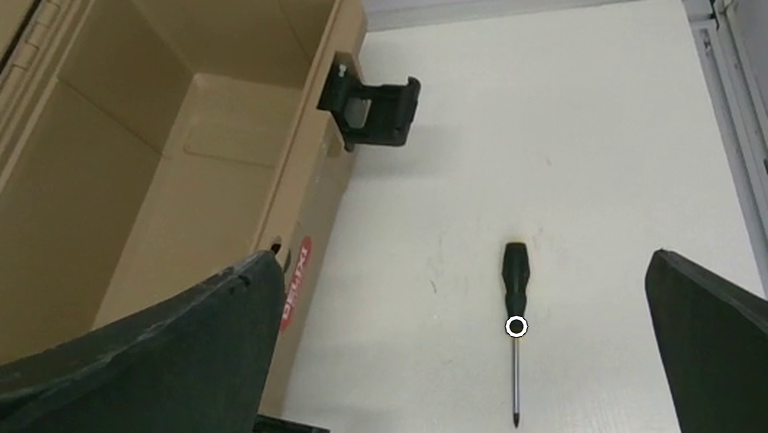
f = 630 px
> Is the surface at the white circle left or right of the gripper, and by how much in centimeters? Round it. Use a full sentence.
The side-to-side move that centers the gripper on the surface at the white circle is 4 cm to the right.
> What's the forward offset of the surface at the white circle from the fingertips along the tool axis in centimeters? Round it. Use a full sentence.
The surface at the white circle lies ahead of the gripper tips, along the gripper axis, by 17 cm.
